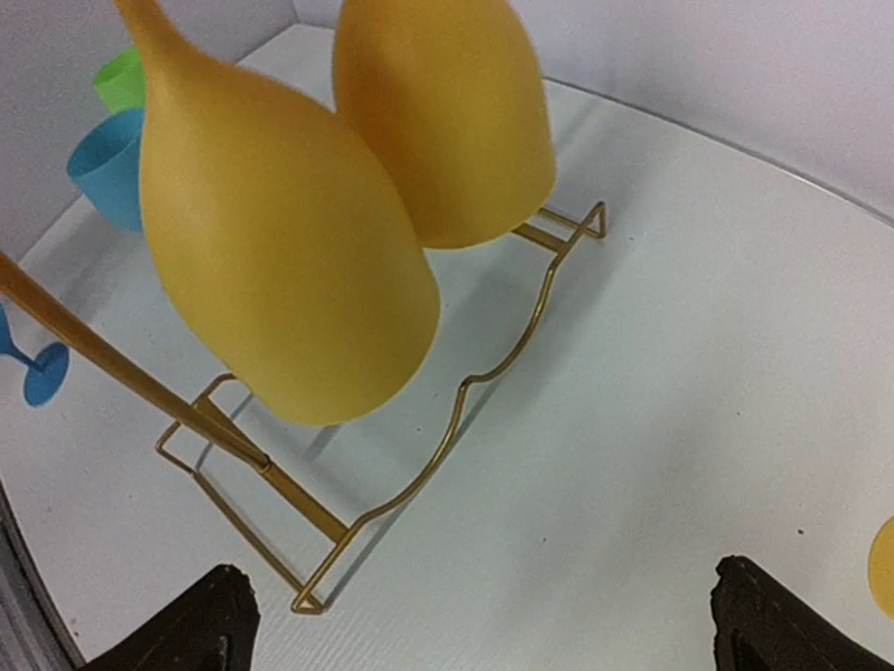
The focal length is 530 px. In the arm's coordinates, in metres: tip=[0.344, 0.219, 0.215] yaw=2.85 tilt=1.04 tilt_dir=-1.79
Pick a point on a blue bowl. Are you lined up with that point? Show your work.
Blue bowl: pixel (101, 168)
Spot straight below the gripper: (527, 626)
Gap right in the picture ~ -0.277 m
Gap up in the picture ~ 0.259 m
Picture right, in the arm's axes = (cos(yaw), sin(yaw)) = (cos(2.85), sin(2.85)) = (-0.958, 0.287)
Picture up, in the arm's axes = (-sin(yaw), cos(yaw)) = (-0.287, -0.958)
Move = gap right * picture right + gap up * picture up = -0.277 * (-0.958, 0.287) + 0.259 * (-0.287, -0.958) = (0.191, -0.328) m
New position = tip + move = (0.344, 0.219) + (0.191, -0.328) = (0.535, -0.109) m
Length of the move = sqrt(0.191**2 + (-0.328)**2) = 0.380 m
Lined up (within 0.02 m)? 0.380 >= 0.02, so no
